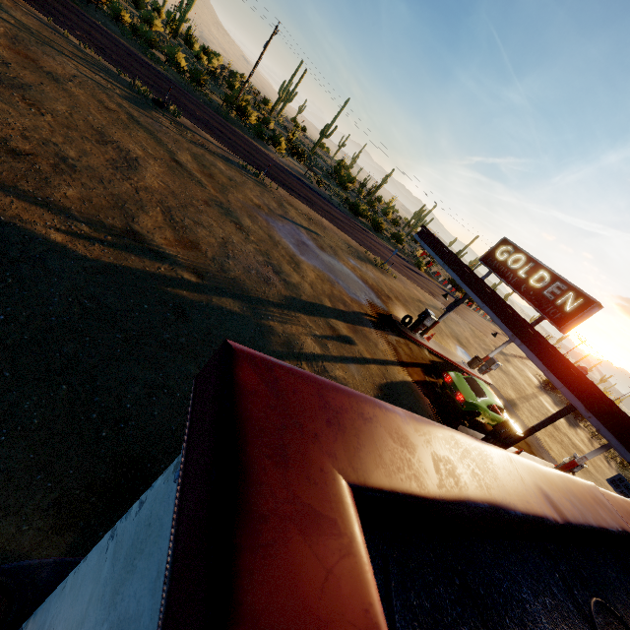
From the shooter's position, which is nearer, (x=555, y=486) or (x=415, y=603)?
(x=415, y=603)

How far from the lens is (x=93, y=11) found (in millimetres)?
23281

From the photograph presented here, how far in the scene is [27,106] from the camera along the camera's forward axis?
938 cm

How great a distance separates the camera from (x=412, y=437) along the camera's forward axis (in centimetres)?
111

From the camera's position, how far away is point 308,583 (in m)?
0.53

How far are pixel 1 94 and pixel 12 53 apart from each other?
3.94 m

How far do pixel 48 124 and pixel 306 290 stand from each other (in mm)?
9639

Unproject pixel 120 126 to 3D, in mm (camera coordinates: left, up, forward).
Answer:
(7787, 7551, 12617)

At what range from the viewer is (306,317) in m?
11.4

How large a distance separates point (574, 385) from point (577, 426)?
35.0m

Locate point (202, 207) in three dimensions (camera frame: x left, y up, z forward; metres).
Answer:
(4.38, 4.19, 12.23)

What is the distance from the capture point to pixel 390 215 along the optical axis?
61062 mm

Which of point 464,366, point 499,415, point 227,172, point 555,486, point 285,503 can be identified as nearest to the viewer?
point 285,503

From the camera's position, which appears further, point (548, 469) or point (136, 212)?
point (136, 212)

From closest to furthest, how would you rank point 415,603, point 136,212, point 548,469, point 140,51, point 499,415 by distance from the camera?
point 415,603, point 548,469, point 136,212, point 499,415, point 140,51

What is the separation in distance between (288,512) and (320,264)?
16351 mm

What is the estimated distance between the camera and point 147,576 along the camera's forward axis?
0.81 metres

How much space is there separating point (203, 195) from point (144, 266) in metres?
6.58

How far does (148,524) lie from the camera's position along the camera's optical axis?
3.11 ft

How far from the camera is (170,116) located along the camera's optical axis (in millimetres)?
17562

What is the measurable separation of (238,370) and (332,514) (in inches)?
14.8

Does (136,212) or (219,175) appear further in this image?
(219,175)

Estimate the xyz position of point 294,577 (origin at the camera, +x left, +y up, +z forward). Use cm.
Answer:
(3, -43, 52)
